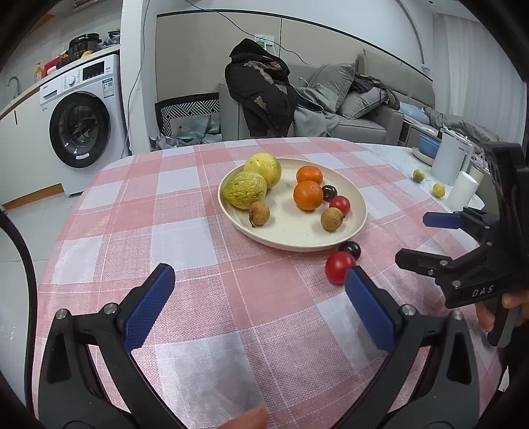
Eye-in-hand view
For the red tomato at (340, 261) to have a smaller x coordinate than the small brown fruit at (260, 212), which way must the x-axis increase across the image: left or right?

left

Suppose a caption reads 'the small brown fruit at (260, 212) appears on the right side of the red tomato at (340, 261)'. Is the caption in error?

yes

